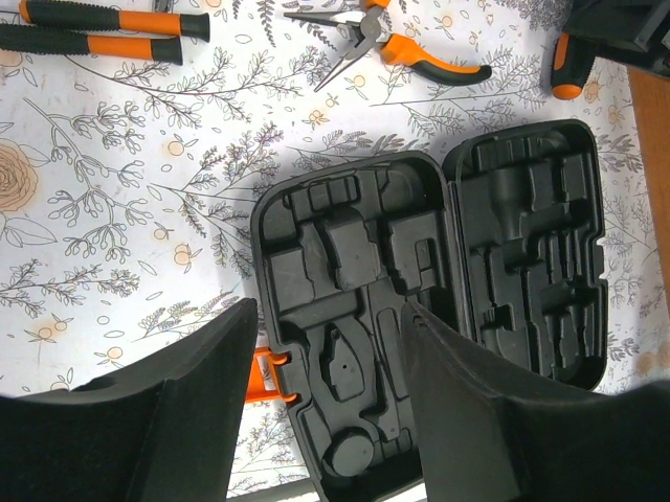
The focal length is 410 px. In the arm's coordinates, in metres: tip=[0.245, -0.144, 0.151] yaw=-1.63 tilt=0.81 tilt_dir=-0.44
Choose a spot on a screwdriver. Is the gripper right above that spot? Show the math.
Screwdriver: pixel (59, 16)
Spot straight below the gripper: (265, 264)
Gap right in the picture: about -0.103 m
Gap up in the picture: about 0.134 m
Picture right, in the arm's axes = (cos(yaw), sin(yaw)) = (cos(-1.63), sin(-1.63)) = (-0.059, -0.998)
Picture up, in the arm's axes = (-sin(yaw), cos(yaw)) = (0.998, -0.059)
Move = gap right * picture right + gap up * picture up = -0.103 * (-0.059, -0.998) + 0.134 * (0.998, -0.059) = (0.140, 0.095) m
Target = tip + move = (0.245, -0.144) + (0.140, 0.095) = (0.385, -0.049) m
Length of the move = sqrt(0.140^2 + 0.095^2) = 0.169 m
Lined up (within 0.02 m)? 0.169 >= 0.02, so no
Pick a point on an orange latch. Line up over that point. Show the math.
Orange latch: pixel (257, 392)
Spot straight below the gripper: (265, 264)
Gap right in the picture: about -0.002 m
Gap up in the picture: about -0.096 m
Picture right, in the arm's axes = (cos(yaw), sin(yaw)) = (cos(-1.63), sin(-1.63)) = (-0.059, -0.998)
Picture up, in the arm's axes = (-sin(yaw), cos(yaw)) = (0.998, -0.059)
Move = gap right * picture right + gap up * picture up = -0.002 * (-0.059, -0.998) + (-0.096) * (0.998, -0.059) = (-0.096, 0.008) m
Target = tip + move = (0.245, -0.144) + (-0.096, 0.008) = (0.149, -0.136) m
Length of the move = sqrt((-0.096)^2 + 0.008^2) = 0.096 m
Lined up to begin with (within 0.02 m)? 0.096 >= 0.02, so no
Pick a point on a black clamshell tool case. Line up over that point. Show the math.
Black clamshell tool case: pixel (483, 237)
Spot straight below the gripper: (265, 264)
Gap right in the picture: about 0.177 m
Gap up in the picture: about 0.009 m
Picture right, in the arm's axes = (cos(yaw), sin(yaw)) = (cos(-1.63), sin(-1.63)) = (-0.059, -0.998)
Picture up, in the arm's axes = (-sin(yaw), cos(yaw)) = (0.998, -0.059)
Move = gap right * picture right + gap up * picture up = 0.177 * (-0.059, -0.998) + 0.009 * (0.998, -0.059) = (-0.001, -0.177) m
Target = tip + move = (0.245, -0.144) + (-0.001, -0.177) = (0.244, -0.321) m
Length of the move = sqrt((-0.001)^2 + (-0.177)^2) = 0.177 m
Lined up to begin with (within 0.02 m)? 0.177 >= 0.02, so no
